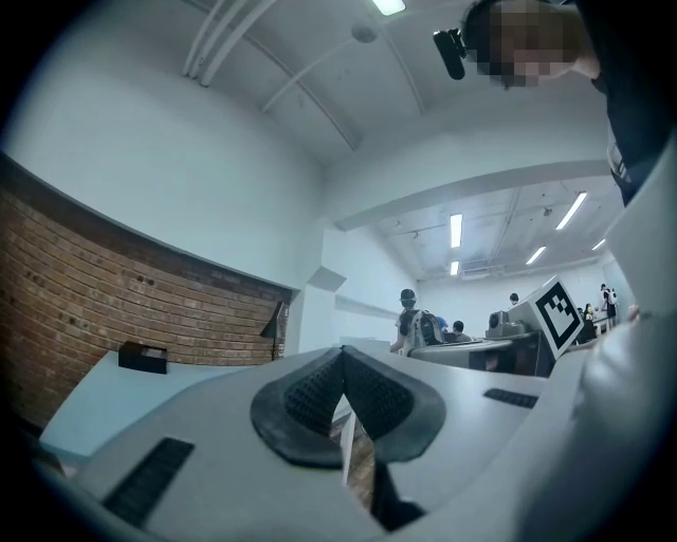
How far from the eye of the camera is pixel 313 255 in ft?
4.634

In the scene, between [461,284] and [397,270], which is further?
[461,284]

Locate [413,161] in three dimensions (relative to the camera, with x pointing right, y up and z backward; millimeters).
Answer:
(670, 990, -1231)

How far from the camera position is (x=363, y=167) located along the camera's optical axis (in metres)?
1.579

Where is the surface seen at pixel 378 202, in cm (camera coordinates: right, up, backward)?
(33.7, 58.7, -133.3)

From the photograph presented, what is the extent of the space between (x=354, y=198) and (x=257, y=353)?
1.635 m

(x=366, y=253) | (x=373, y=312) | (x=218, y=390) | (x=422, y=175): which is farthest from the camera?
(x=373, y=312)

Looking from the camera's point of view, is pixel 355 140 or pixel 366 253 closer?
pixel 355 140

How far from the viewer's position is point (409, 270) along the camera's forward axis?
5.055 meters

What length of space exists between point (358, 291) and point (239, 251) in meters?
1.585

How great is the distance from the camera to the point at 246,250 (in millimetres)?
1031

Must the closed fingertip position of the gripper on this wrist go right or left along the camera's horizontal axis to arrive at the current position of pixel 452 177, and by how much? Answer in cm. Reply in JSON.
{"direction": "right", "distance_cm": 85.8}

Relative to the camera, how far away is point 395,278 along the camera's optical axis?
362.5 cm

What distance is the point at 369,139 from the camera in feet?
5.514

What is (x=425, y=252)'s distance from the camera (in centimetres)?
392.7

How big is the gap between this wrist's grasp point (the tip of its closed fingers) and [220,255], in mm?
1089

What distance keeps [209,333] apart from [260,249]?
0.694 m

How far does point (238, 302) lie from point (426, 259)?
4.646m

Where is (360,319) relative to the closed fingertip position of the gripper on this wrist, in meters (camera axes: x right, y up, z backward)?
(0.309, -0.740, -2.337)

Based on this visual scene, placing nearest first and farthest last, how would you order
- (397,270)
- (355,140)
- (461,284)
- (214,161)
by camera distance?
1. (214,161)
2. (355,140)
3. (397,270)
4. (461,284)

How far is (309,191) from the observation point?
65.48 inches

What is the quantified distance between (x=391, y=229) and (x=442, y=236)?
1.262 meters

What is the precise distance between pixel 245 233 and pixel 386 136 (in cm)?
186.6

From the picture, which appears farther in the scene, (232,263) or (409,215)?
(409,215)

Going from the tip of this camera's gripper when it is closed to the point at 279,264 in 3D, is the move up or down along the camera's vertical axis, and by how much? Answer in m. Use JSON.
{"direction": "up", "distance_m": 0.094}

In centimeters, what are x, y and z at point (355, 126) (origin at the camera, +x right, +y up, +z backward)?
(19.8, 178.4, -160.1)

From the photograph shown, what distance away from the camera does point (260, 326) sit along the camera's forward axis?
1.154 metres
